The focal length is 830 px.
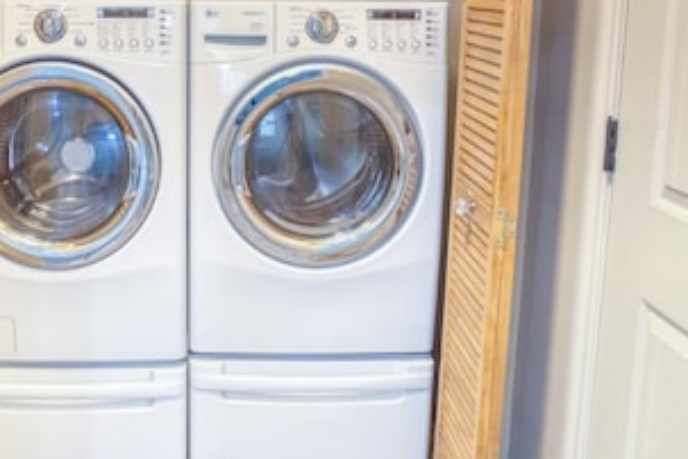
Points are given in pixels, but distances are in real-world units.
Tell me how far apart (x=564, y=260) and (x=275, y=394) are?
0.83 meters

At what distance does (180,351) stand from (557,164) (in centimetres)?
104

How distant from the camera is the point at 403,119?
6.88 feet

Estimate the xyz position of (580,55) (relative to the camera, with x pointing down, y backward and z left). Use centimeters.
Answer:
(-36, -175, -47)

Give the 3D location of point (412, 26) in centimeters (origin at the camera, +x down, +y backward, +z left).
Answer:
(-50, -204, -16)

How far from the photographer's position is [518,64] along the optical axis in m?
1.68

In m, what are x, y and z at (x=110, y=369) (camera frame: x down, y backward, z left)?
(0.36, -2.14, 0.61)

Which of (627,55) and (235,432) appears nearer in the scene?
(627,55)

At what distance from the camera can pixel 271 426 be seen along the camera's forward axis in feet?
7.45

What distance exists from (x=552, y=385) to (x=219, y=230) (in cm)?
85

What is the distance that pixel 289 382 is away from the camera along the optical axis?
2236 millimetres

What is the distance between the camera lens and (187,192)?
2.07 metres

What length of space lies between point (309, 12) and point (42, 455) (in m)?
1.34

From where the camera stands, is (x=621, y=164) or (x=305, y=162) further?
(x=305, y=162)

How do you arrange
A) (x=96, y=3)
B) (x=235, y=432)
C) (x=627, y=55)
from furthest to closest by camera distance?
(x=235, y=432) > (x=96, y=3) > (x=627, y=55)

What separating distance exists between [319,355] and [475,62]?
2.83ft

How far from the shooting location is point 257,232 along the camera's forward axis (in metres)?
2.12

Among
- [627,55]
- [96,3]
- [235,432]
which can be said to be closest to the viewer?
[627,55]

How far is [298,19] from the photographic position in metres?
1.99

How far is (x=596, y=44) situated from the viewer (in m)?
1.67

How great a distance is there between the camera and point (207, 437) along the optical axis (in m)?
2.26

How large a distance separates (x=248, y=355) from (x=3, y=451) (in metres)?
0.69

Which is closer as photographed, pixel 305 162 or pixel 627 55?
pixel 627 55
